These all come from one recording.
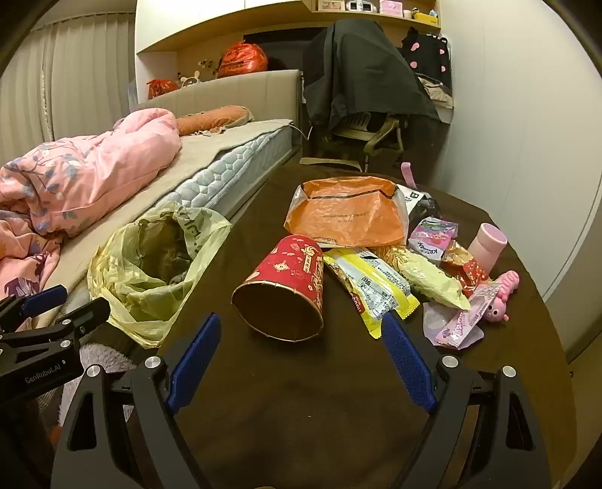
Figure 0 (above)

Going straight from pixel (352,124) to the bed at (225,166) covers 30in.
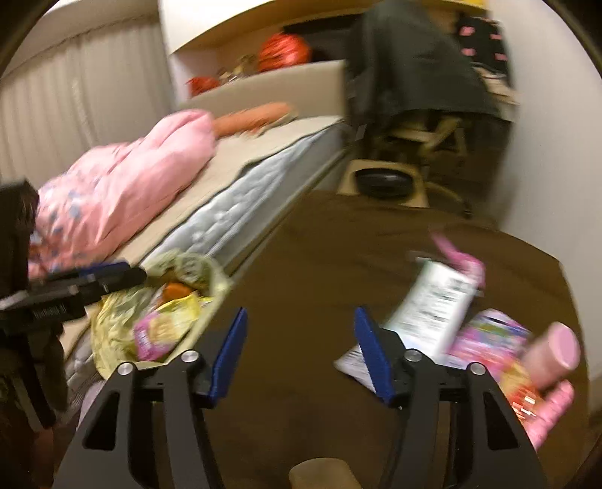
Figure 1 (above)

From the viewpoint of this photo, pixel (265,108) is 43in away.
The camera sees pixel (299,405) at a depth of 6in.
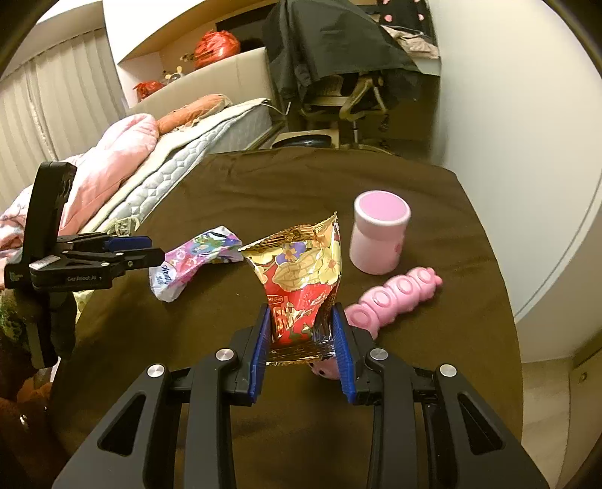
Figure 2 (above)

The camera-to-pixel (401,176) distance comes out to 13in.
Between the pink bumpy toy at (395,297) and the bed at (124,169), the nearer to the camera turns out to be the pink bumpy toy.
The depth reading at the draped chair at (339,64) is 27in.
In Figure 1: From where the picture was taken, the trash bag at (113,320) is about 10in away.
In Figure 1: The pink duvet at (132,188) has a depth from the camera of 16in.
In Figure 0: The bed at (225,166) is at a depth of 25in.
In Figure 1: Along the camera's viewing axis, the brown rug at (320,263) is 11in out.
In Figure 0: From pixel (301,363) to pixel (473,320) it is 7in.
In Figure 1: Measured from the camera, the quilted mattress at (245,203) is 21in away.
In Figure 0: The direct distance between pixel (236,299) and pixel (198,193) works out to 17in.
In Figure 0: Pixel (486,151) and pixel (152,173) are 48in apart.
